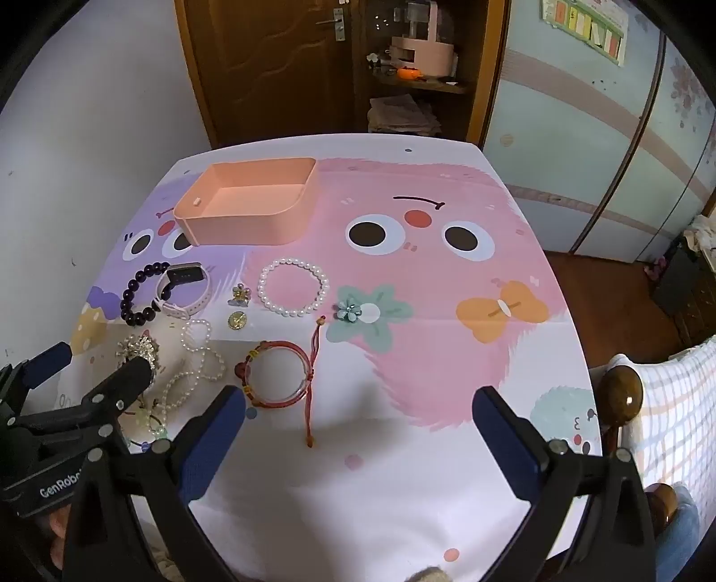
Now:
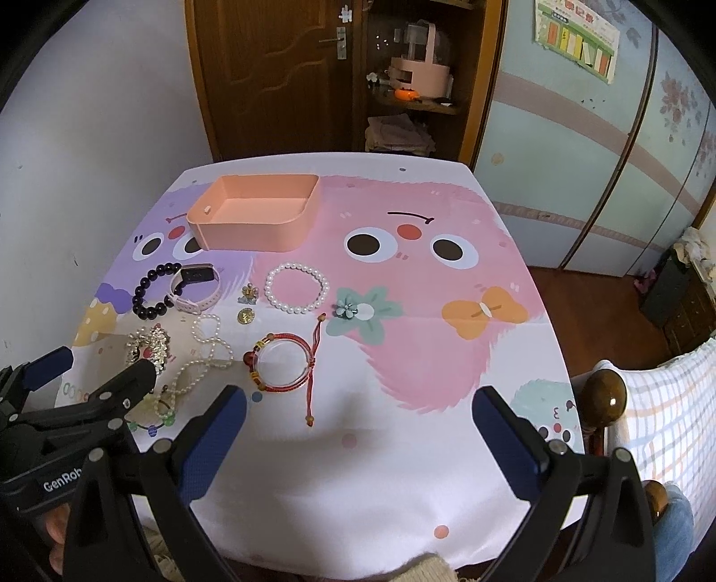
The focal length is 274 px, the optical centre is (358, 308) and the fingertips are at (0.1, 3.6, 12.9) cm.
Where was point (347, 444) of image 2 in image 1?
[352, 465]
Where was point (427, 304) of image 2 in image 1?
[439, 303]
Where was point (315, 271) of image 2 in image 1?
[314, 267]
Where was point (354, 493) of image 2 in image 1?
[359, 514]
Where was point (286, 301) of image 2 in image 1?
[281, 303]
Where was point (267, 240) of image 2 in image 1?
[262, 232]
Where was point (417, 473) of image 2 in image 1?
[427, 495]
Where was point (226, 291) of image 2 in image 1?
[216, 292]
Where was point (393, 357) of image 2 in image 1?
[402, 367]
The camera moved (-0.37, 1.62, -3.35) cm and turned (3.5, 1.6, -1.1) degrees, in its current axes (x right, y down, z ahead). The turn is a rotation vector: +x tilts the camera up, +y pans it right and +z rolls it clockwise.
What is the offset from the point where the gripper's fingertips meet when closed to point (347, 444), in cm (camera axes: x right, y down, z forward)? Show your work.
Match in image 1: (352, 465)
Lens distortion: too large to triangulate
Estimated depth: about 20.6 cm
Right of the camera: about -0.9 cm
Down from the camera: about 11.2 cm
From the fingertips = (right, down, depth) - fingertips = (-0.9, 11.2, 20.6) - (0.1, 3.6, 12.9) = (-1.0, 7.6, 7.7) cm
Would closing now pinch that exact spot? no
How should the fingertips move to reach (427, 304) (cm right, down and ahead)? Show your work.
Match in image 1: (439, 303)
Lens distortion: small
With the camera's turn undone = (439, 303) rotated by (-3.5, -1.6, 1.1) degrees = (431, 321)
Parallax in y = 321 - 304 = 17 px
Pixels from centre = 321 - 308 = 13 px
Depth = (focal length * move down - pixels from centre * move ahead) / parallax = (274 * 1.62 - 13 * (-3.35)) / 17 = (443.88 - (-43.55)) / 17 = 487.43 / 17 = 28.7 cm
Right of the camera = (x - centre x) * depth / focal length = (427 - 358) * 28.7 / 274 = 7.2 cm
Down from the camera = (y - centre y) * depth / focal length = (304 - 308) * 28.7 / 274 = -0.4 cm
From the fingertips = (right, down, depth) - fingertips = (7.2, -0.4, 28.7) - (0.1, 3.6, 12.9) = (7.1, -4.0, 15.8) cm
Would closing now pinch that exact spot? no
